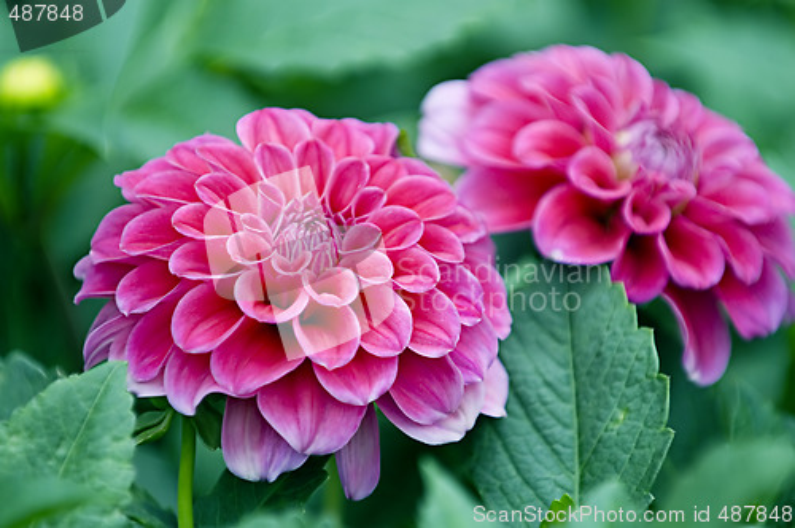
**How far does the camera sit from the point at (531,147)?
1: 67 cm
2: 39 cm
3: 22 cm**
2

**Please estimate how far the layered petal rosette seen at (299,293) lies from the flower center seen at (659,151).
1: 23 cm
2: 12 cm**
2

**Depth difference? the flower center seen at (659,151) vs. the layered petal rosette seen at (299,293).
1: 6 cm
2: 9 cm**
1

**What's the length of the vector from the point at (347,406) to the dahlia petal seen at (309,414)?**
1 cm

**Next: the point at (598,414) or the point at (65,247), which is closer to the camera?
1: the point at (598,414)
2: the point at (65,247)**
1

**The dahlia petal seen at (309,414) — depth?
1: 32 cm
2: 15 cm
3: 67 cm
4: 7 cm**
1

